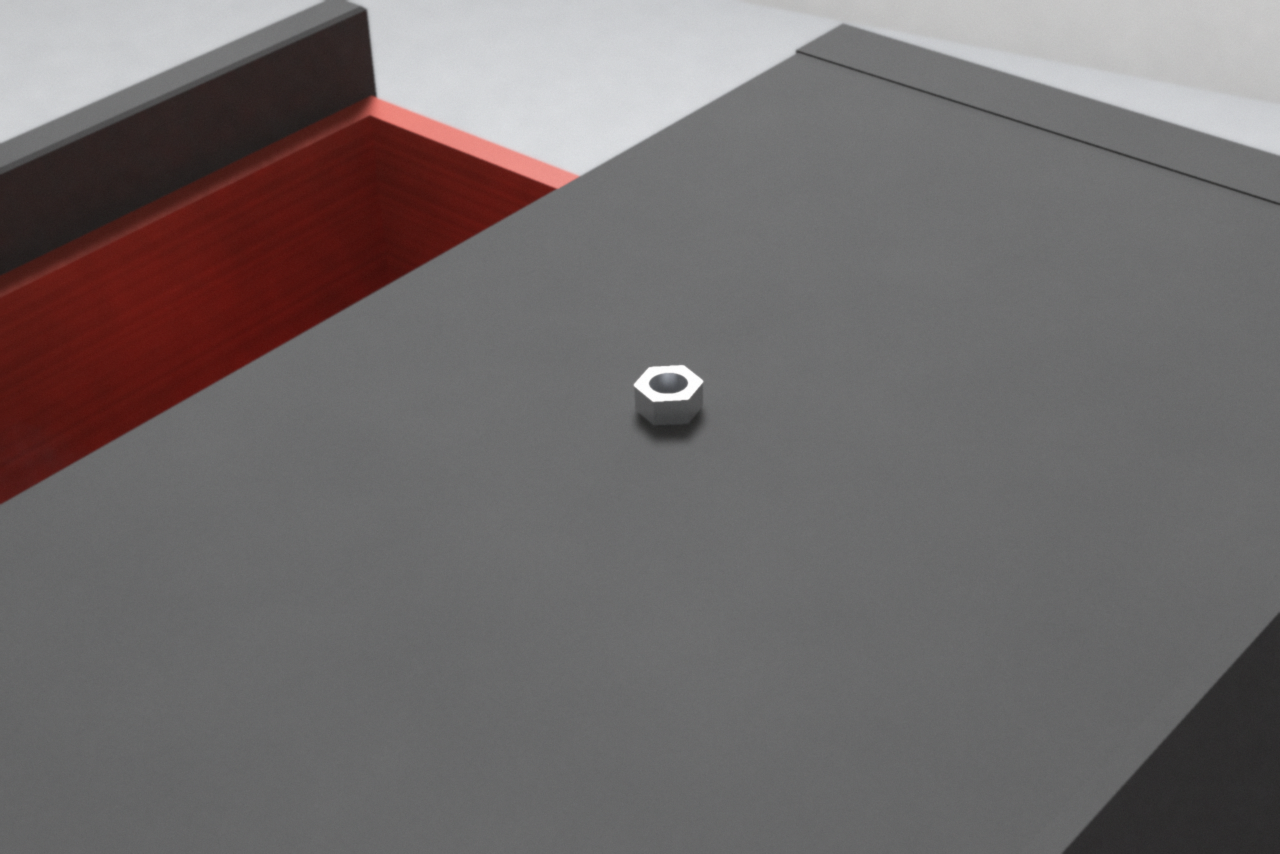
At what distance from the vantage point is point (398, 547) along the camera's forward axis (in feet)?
1.014

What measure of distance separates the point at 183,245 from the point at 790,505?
22.9 centimetres

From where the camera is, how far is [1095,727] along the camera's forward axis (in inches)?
10.75

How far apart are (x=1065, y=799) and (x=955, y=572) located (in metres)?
0.047

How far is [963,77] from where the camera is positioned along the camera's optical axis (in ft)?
1.422

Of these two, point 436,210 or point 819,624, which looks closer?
point 819,624

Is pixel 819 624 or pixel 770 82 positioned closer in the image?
pixel 819 624

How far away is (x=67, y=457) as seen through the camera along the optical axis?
1.605 feet

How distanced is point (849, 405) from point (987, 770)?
0.085m

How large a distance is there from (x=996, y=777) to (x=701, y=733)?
0.039m

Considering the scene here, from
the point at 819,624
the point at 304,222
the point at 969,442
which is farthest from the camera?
the point at 304,222

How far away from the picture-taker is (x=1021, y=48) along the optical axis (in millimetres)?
3424

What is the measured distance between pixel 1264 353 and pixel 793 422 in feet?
0.267

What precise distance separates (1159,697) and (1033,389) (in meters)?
0.075

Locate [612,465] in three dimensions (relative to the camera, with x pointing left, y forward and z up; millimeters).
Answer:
(4, 324, -6)

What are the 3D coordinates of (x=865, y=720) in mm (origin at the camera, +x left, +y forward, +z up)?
(-30, 275, -39)

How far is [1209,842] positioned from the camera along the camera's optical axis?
306 millimetres

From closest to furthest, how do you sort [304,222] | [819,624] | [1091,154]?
[819,624] → [1091,154] → [304,222]

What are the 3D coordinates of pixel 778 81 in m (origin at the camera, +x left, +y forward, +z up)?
(-0.029, 0.436, 0.073)

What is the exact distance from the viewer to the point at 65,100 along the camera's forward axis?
3396 millimetres

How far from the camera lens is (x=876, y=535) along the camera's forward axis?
1.010 feet

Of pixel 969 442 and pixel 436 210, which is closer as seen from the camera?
pixel 969 442

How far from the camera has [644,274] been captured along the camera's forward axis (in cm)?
37.2
